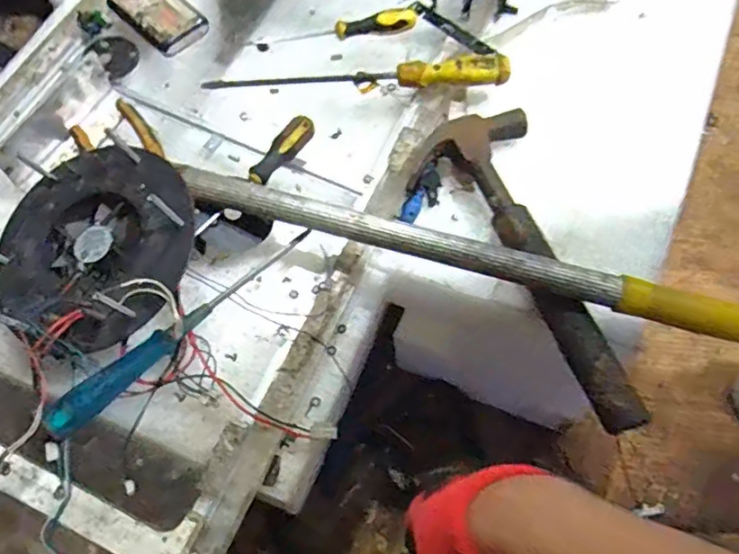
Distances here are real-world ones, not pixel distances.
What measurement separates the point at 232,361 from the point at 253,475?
88 mm

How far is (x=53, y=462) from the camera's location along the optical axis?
0.40 metres

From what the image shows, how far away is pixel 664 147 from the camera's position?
555 millimetres

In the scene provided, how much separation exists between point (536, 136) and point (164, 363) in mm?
409

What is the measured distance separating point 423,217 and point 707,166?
66.1 cm

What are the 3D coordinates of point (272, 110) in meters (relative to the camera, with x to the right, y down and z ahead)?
(-0.096, -0.163, 0.550)

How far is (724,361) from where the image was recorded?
2.578ft

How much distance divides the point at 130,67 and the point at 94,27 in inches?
2.71

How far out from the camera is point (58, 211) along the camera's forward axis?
0.45 meters

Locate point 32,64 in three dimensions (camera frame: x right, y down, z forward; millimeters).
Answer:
(-338, -214, 547)

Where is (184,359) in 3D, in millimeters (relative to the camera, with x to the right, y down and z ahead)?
(-145, 65, 437)

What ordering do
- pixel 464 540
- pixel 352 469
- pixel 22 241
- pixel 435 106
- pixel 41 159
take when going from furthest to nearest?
pixel 352 469 > pixel 435 106 > pixel 41 159 > pixel 22 241 > pixel 464 540

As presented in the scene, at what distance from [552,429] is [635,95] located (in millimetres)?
391

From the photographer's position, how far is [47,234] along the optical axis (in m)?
0.45

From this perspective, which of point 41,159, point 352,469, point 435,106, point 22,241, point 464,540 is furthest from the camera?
point 352,469

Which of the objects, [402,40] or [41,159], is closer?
[41,159]

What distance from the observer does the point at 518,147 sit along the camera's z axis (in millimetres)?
569

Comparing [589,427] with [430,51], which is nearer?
[430,51]

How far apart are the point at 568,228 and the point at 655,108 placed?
6.57 inches

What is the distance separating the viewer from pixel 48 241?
444mm

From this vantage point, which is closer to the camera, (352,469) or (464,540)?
(464,540)

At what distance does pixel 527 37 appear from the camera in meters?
0.62

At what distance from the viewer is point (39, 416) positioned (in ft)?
1.29
